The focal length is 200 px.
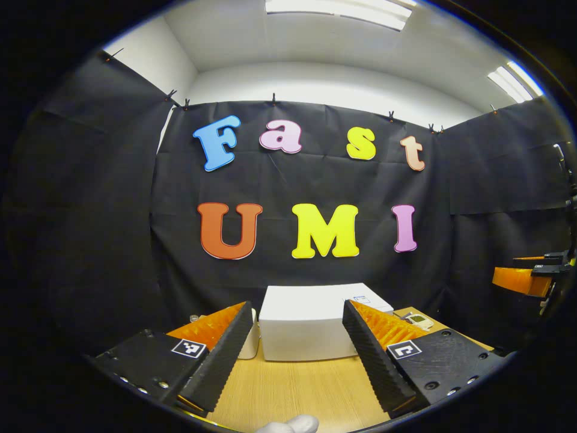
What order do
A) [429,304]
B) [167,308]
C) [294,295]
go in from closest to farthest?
1. [294,295]
2. [167,308]
3. [429,304]

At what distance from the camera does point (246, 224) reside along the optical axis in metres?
0.860

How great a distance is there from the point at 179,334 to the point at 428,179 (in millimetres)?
1278

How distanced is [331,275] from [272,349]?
21.23 inches

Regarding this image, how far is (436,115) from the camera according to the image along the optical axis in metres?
1.052

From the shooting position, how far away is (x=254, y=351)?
463 millimetres

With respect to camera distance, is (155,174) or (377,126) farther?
(377,126)

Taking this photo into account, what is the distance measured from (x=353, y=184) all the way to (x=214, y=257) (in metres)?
0.795

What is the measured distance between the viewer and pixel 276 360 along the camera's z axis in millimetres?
430

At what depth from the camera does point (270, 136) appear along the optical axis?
0.924 m

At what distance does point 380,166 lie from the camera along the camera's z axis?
3.164ft

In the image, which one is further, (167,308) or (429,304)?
(429,304)

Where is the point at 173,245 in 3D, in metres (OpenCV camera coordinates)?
(-0.525, 0.146, 0.752)

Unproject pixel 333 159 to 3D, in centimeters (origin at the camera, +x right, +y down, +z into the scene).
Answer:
(23.4, -34.4, 95.0)

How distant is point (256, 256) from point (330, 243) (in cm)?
36.2

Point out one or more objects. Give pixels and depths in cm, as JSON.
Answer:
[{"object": "white microwave", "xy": [306, 325], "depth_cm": 42.3}]

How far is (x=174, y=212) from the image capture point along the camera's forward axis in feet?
2.541

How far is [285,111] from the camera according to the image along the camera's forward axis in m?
0.956
